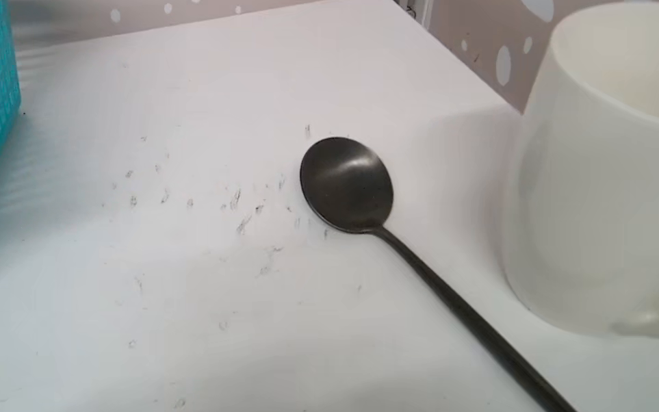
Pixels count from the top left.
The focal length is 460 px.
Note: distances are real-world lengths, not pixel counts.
Please estimate how far the spot at pixel (185, 71) lies from the spot at pixel (641, 224). A rough figure will do. Reply in plain English.
=> From the spot at pixel (185, 71) to the spot at pixel (641, 224) it is 32 cm.
From the camera, how far is the spot at pixel (185, 71)? A rough figure will do. Reply in plain English.
=> The spot at pixel (185, 71) sits 37 cm from the camera.
What distance separates the spot at pixel (641, 224) from the camera? A rough figure will do. Reply in plain English.
=> The distance between the lens and the spot at pixel (641, 224) is 16 cm.
So how far away from us is the spot at pixel (96, 306) in this picture? A rough figure will do. Reply in plain English.
=> The distance between the lens and the spot at pixel (96, 306) is 20 cm.
What's the z-distance of the spot at pixel (87, 310) from the camera? A rough figure will do. Reply in plain English.
=> The camera is separated from the spot at pixel (87, 310) by 20 cm.
What's the camera depth reading for the spot at pixel (646, 194)? A rough figure will do. Reply in plain English.
=> The distance from the camera to the spot at pixel (646, 194) is 15 cm.
